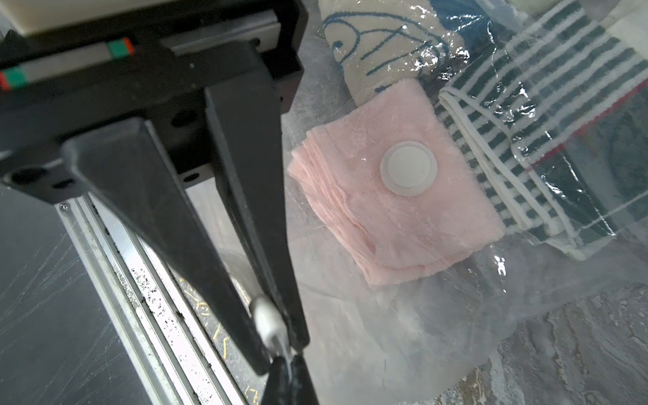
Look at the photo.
How much further away from here is the point at (188, 358) than the point at (272, 134) (millimetres)?
=> about 211 millimeters
Find the distance between the point at (130, 189) and the point at (188, 358). [millimetres]
=> about 298 millimeters
With the point at (95, 36) as zero, what's the depth of the point at (558, 171) (millimetres)?
=> about 266 millimeters
how much further back is the point at (434, 12) compared to the point at (130, 189)
[millimetres]
=> about 304 millimeters
distance camera the point at (438, 47)
[millimetres]
=> about 365 millimeters
